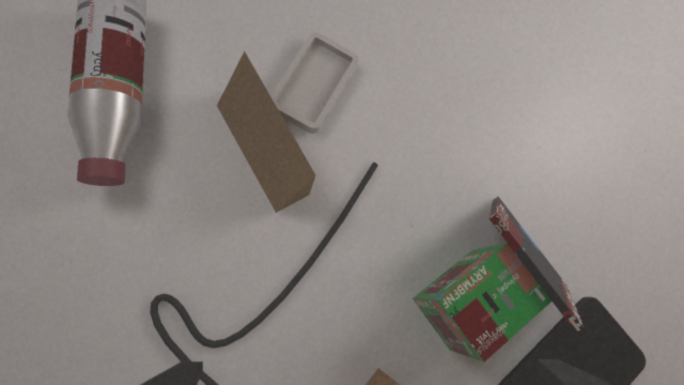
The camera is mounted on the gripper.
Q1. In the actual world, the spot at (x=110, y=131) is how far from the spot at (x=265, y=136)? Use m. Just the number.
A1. 0.106

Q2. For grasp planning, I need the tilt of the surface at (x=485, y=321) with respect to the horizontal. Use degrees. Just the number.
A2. 0

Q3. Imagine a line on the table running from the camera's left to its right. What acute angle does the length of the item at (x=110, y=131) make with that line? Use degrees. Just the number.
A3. 87

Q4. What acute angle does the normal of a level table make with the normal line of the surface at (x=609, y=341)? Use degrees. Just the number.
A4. 0

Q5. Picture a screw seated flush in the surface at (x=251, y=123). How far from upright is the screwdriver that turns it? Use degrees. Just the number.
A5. 64

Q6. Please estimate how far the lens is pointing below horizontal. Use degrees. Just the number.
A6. 75

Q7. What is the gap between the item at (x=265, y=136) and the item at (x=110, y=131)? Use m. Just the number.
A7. 0.055

